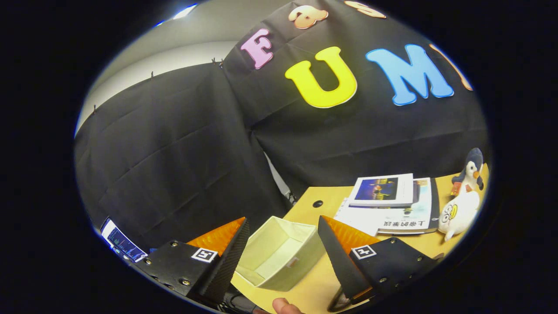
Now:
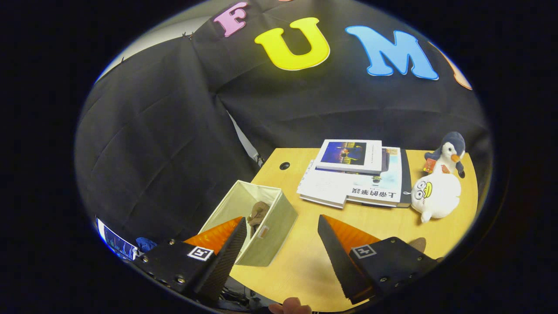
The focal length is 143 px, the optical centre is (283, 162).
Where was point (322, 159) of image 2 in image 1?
[356, 197]
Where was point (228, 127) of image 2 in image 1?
[263, 164]
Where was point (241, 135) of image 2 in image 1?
[275, 173]
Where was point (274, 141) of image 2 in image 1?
[308, 180]
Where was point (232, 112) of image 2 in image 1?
[267, 150]
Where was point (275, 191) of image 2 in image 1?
[308, 227]
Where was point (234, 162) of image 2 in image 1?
[267, 198]
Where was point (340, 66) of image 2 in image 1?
[367, 99]
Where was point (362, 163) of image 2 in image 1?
[393, 197]
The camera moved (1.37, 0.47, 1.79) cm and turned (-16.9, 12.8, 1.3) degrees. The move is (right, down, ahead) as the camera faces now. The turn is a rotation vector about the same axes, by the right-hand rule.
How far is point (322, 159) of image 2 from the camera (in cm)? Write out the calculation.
Same point in image 1: (356, 197)
Lens distortion: too large to triangulate
Depth by eye ≈ 50.4 cm
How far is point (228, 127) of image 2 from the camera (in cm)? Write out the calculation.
Same point in image 1: (263, 164)
Lens distortion: too large to triangulate
Depth by eye ≈ 94.0 cm
